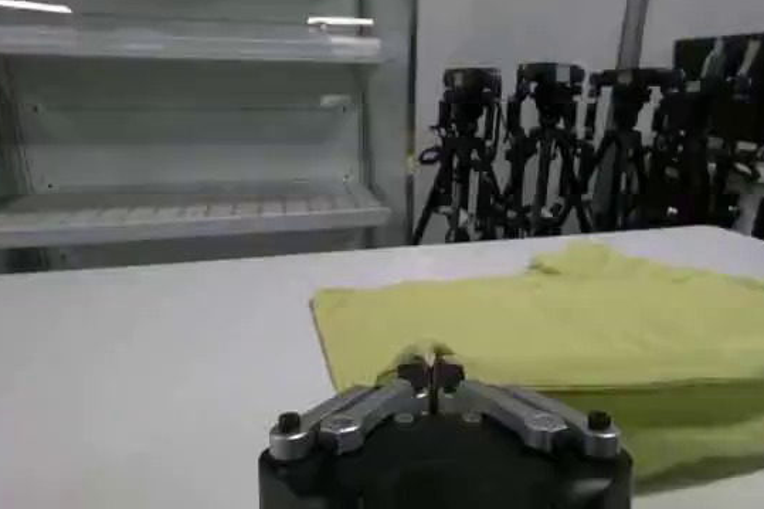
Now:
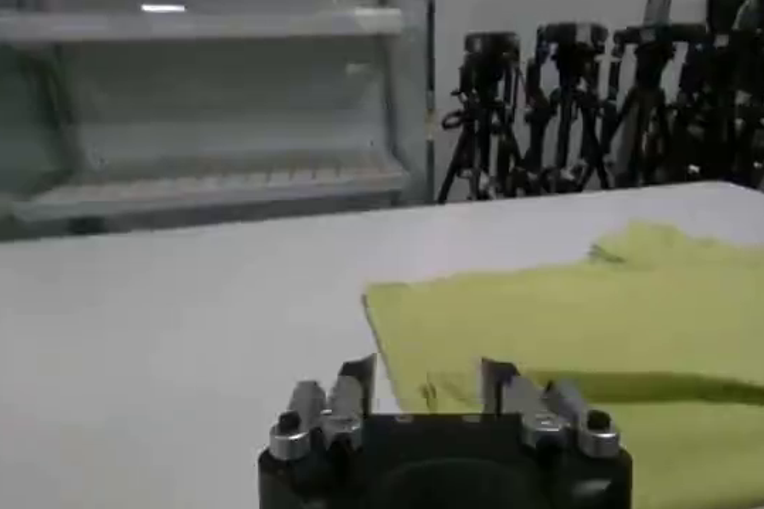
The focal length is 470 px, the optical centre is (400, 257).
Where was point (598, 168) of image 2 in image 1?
[577, 207]
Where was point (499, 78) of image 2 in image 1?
[480, 114]
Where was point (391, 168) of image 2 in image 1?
[367, 202]
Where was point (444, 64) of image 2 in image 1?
[424, 98]
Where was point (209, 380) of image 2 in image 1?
[132, 481]
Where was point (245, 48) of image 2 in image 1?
[216, 74]
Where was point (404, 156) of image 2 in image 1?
[381, 191]
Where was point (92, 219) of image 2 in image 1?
[32, 249]
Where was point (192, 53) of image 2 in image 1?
[157, 76]
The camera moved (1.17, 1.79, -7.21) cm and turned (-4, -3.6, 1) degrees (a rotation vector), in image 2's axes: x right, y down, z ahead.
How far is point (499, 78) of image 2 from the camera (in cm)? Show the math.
In image 1: (480, 114)
Lens distortion: small
Corrected for the turn = (480, 114) rotated by (4, 3.6, -1) degrees = (510, 73)
Parallax in x = 510 − 499 = 11 px
Pixels from centre = 510 − 400 = 110 px
Depth = (focal length × move right − pixels from centre × move ahead) ÷ parallax = (470 × 1.17 − 110 × (-7.21)) ÷ 11 = (549.9 − (-793.1)) ÷ 11 = 1343 ÷ 11 = 122.1 cm
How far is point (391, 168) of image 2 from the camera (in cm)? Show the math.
In image 1: (367, 202)
Lens distortion: small
Corrected for the turn = (367, 202) rotated by (4, 3.6, -1) degrees = (395, 169)
Parallax in x = 395 − 391 = 4 px, too small to triangulate
Estimated depth ≈ 120.3 cm
